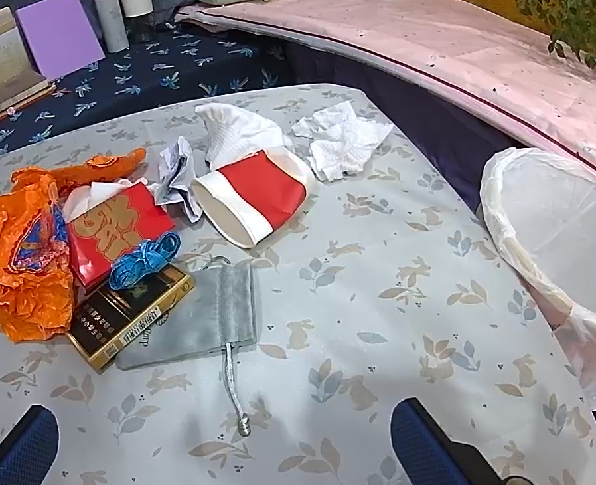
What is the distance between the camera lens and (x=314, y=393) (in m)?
0.232

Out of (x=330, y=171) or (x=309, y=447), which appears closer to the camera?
(x=309, y=447)

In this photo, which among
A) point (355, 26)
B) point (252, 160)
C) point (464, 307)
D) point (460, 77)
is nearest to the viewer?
point (464, 307)

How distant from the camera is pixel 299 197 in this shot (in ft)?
1.076

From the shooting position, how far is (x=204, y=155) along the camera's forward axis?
0.422 meters

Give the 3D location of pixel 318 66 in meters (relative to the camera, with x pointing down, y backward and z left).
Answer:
(-0.396, -0.867, -0.058)

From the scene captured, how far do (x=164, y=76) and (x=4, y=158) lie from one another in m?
0.352

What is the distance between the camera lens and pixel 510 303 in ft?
0.903

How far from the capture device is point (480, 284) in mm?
289

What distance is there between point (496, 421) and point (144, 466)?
21.4 centimetres

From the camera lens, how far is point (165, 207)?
0.356 m

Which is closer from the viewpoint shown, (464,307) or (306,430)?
(306,430)

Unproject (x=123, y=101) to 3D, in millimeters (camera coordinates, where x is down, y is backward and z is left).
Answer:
(-260, -650, 299)

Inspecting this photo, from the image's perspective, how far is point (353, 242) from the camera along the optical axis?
0.323 metres

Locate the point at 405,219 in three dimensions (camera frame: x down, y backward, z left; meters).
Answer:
(-0.021, -0.342, -0.092)

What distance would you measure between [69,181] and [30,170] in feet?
0.158

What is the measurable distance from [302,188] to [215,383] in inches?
6.64

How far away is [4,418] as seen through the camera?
20.6 cm

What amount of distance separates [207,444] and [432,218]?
25.4 centimetres

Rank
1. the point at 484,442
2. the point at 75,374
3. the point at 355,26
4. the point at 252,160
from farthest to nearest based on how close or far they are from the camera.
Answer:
1. the point at 355,26
2. the point at 252,160
3. the point at 75,374
4. the point at 484,442

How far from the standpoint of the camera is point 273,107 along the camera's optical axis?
50.1cm

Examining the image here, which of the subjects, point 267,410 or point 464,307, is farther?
point 464,307

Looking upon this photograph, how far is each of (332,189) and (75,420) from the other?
0.286 meters
